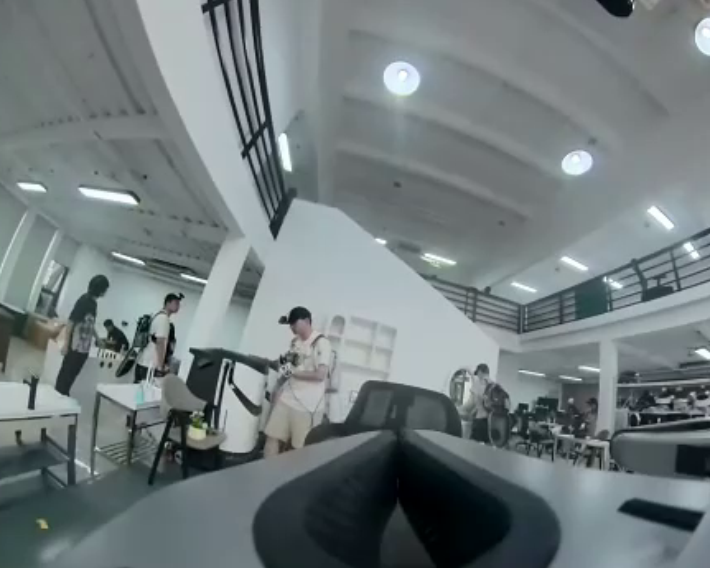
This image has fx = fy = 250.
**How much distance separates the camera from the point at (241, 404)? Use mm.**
1966

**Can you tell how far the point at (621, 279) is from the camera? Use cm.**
289.9

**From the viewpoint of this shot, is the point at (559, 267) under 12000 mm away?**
Yes

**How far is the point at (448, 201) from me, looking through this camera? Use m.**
5.844

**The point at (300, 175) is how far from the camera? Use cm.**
553.3

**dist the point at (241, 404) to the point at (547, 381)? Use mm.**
5784

